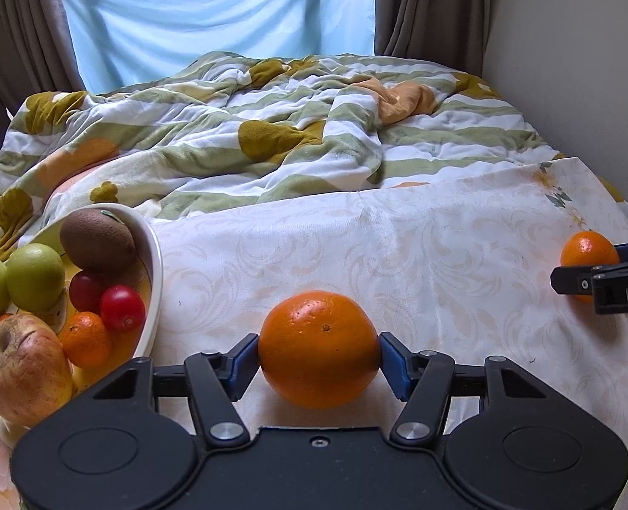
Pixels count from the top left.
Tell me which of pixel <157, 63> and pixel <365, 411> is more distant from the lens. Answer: Pixel <157, 63>
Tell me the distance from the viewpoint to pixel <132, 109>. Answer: 618 millimetres
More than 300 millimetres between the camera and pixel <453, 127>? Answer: Yes
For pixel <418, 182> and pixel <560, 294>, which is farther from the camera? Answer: Pixel <418, 182>
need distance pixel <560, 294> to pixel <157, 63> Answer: 1495 millimetres
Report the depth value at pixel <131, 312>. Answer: 161 millimetres
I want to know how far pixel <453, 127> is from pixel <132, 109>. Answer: 776 millimetres
